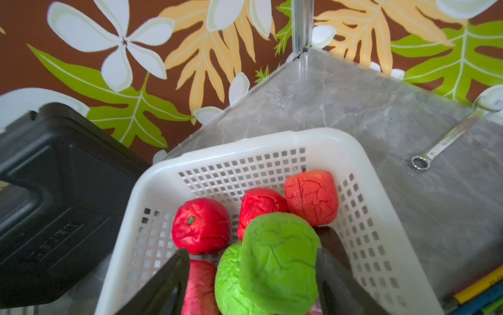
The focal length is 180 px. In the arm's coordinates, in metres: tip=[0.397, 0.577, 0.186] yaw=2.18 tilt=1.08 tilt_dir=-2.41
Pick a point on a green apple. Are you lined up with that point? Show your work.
Green apple: pixel (280, 258)
Where the gripper would land if it went straight down: (279, 275)
Error right in the picture ≈ 0.014 m
Error up in the picture ≈ 0.002 m
Picture right, in the arm's axes = (cos(yaw), sin(yaw)) = (cos(2.18), sin(2.18)) = (-0.572, 0.820)
Picture up, in the arm's axes = (-sin(yaw), cos(yaw)) = (-0.820, -0.572)
Move = error right × picture right + error up × picture up = 0.014 × (-0.572, 0.820) + 0.002 × (-0.820, -0.572) = (-0.010, 0.010) m
Goal = tip + move = (0.397, 0.577) + (-0.010, 0.010) = (0.387, 0.587) m
Distance to move = √((-0.010)² + 0.010²) = 0.014 m
Lined up (within 0.02 m)? 0.014 < 0.02, so yes
